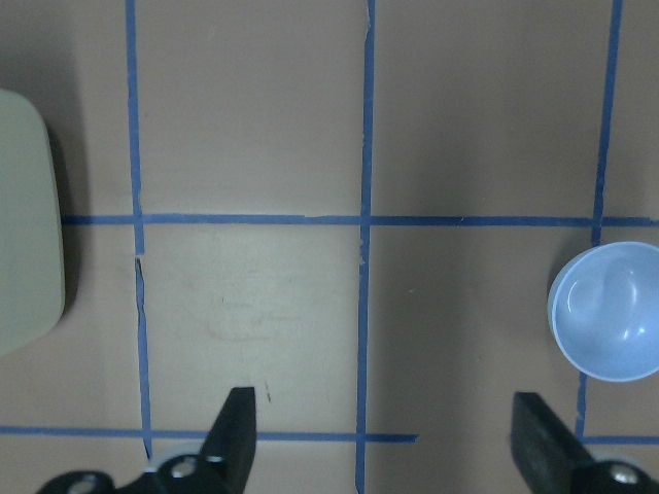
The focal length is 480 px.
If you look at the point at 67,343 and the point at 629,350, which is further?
the point at 67,343

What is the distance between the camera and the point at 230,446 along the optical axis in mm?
118

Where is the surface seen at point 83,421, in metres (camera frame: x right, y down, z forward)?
(-0.284, 0.198, 0.546)

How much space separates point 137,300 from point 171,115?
0.664 feet

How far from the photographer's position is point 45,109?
0.503 m

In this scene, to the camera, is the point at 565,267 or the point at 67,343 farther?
the point at 67,343

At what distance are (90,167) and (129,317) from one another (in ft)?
0.550

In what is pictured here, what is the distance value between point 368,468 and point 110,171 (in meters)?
0.433

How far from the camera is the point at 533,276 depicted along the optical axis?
1.665 ft

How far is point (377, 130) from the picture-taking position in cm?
49.3

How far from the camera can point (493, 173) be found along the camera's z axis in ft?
1.623

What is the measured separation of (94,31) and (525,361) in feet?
1.881

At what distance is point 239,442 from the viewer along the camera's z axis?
12.1 centimetres

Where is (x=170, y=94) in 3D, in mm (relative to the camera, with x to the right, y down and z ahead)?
(-168, -161, 496)

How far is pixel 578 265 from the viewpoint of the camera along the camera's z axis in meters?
0.481

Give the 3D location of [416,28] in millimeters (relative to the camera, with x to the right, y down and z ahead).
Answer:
(85, -222, 479)

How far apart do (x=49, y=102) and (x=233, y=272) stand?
0.262 meters

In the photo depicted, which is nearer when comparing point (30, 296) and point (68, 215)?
point (30, 296)

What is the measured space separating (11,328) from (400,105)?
0.433 m

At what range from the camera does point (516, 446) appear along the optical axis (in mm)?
138

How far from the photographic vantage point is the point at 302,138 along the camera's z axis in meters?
0.497
